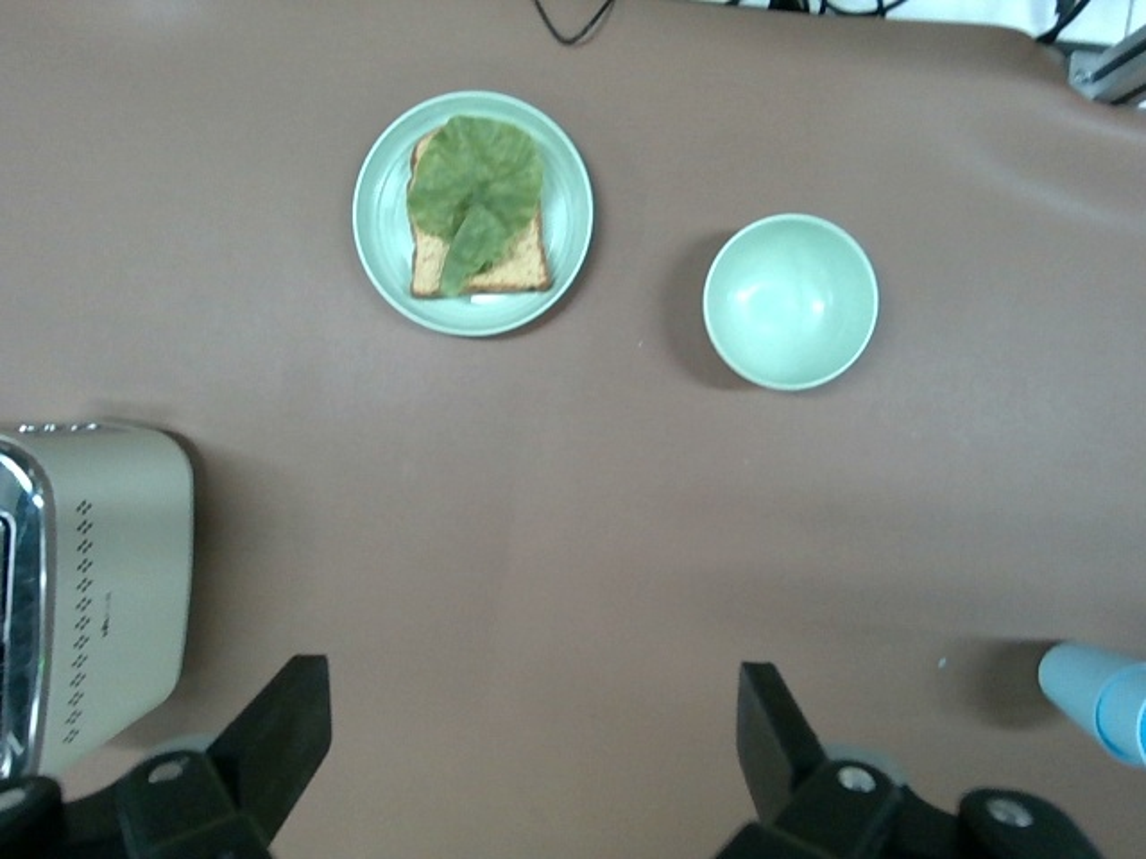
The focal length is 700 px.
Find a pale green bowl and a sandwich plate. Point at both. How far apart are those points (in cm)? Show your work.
Pale green bowl: at (790, 287), depth ~ 57.8 cm
Sandwich plate: at (384, 237), depth ~ 58.4 cm
Offset across the image ~ 34.4 cm
Depth offset = 58.4 - 57.8 = 0.6 cm
Total distance = sqrt(offset across the image**2 + depth offset**2) = sqrt(34.4**2 + 0.6**2) = 34.4 cm
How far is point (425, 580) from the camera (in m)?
0.610
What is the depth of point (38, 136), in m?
0.599
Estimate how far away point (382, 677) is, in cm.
61.4
